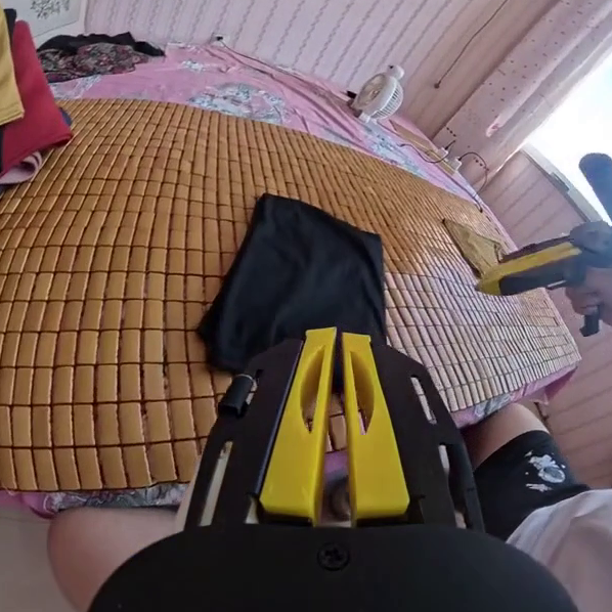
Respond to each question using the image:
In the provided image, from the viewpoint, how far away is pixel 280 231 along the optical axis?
1.639 feet

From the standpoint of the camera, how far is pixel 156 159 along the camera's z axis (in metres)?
0.517

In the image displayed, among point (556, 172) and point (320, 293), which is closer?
point (320, 293)

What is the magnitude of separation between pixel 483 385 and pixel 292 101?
126.3cm

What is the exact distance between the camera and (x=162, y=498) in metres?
0.252

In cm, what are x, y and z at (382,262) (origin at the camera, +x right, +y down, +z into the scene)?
(15.3, -9.0, 56.8)

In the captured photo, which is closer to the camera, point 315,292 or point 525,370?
point 315,292

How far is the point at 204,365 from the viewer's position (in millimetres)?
332

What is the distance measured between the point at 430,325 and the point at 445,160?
139.3cm

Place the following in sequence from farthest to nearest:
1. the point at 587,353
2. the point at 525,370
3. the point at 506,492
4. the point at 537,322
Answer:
the point at 587,353 > the point at 537,322 > the point at 525,370 > the point at 506,492

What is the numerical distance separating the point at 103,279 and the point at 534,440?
78.0cm

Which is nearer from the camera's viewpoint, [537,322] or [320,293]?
[320,293]

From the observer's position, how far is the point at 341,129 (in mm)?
1079

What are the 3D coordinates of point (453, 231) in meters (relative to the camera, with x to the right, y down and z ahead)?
(0.499, -0.264, 0.889)

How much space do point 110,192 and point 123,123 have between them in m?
0.304

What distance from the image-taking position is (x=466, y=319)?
2.043 feet

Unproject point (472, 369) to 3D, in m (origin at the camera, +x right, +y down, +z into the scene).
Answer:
(0.347, 0.131, 0.527)

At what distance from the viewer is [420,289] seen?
24.03 inches

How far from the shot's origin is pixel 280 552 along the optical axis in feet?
0.145

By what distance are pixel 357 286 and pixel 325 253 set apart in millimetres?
82

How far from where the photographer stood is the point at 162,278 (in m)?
0.375

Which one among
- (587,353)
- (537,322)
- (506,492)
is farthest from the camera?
(587,353)

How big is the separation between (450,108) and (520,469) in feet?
8.799
